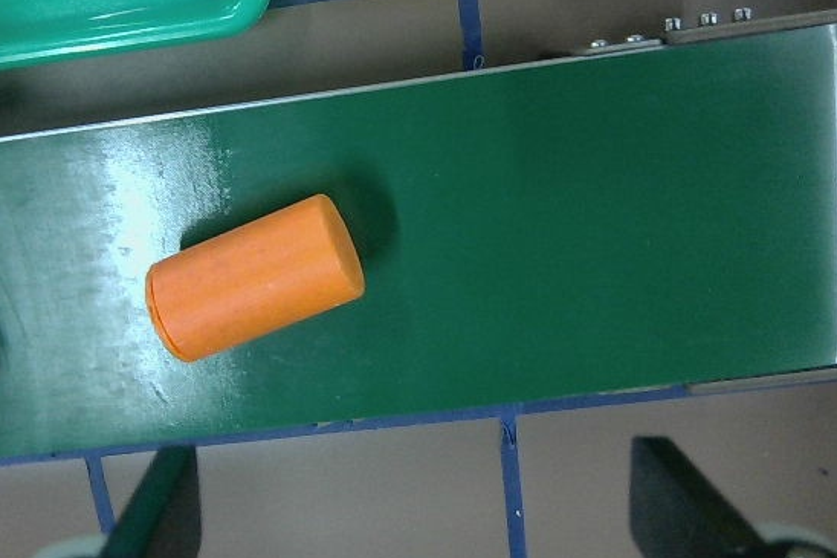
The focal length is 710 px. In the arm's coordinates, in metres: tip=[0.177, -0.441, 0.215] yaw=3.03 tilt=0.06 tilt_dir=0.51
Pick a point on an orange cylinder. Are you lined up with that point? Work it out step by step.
Orange cylinder: at (284, 268)
Spot straight below the gripper: (402, 278)
Offset right in the picture ~ -0.048 m
Offset up in the picture ~ 0.012 m
Picture right, in the arm's axes = (cos(yaw), sin(yaw)) = (cos(3.03), sin(3.03)) = (-0.994, 0.111)
Picture up, in the arm's axes = (-sin(yaw), cos(yaw)) = (-0.111, -0.994)
Move = offset right * picture right + offset up * picture up = -0.048 * (-0.994, 0.111) + 0.012 * (-0.111, -0.994) = (0.046, -0.017) m
Target = tip + move = (0.177, -0.441) + (0.046, -0.017) = (0.223, -0.458) m
Distance to move = sqrt(0.046**2 + (-0.017)**2) = 0.049 m
Lined up (within 0.02 m)? 0.049 >= 0.02, so no
